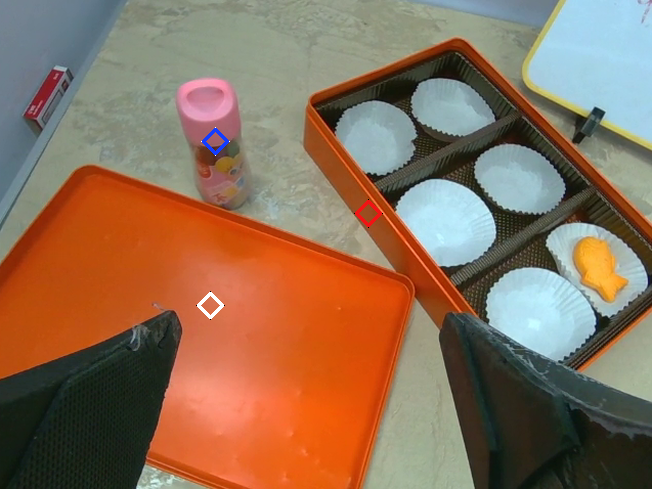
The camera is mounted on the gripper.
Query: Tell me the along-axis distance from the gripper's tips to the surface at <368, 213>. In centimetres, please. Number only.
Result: 20.4
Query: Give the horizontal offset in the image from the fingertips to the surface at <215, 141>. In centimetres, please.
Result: 8.5 to the left
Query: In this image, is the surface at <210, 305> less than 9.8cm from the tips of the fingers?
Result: No.
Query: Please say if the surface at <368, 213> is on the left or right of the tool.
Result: right
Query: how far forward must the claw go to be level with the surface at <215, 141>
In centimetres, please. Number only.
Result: 19.0
